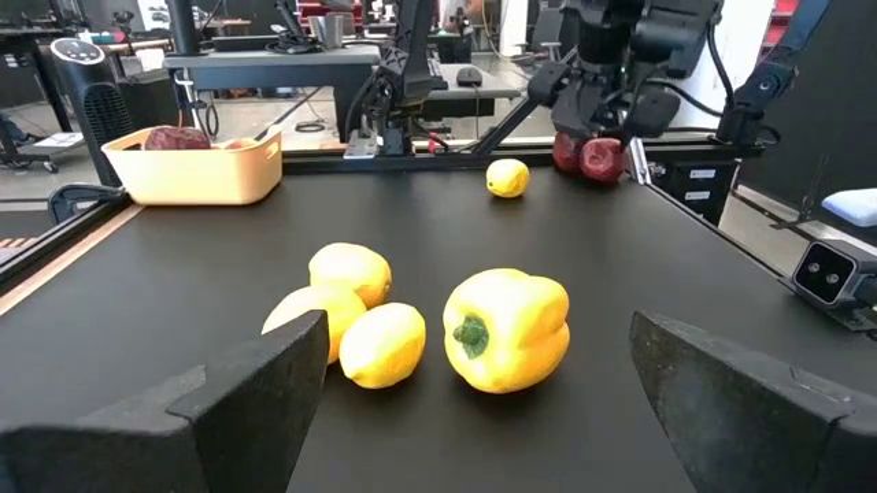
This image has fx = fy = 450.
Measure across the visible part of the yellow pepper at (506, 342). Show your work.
Actual size: about 8.4 cm
Endpoints: (506, 269), (506, 392)
Size in the image = 392 - 269 = 123 px
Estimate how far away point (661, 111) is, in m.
0.517
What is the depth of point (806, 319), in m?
0.378
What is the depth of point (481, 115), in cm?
104.8
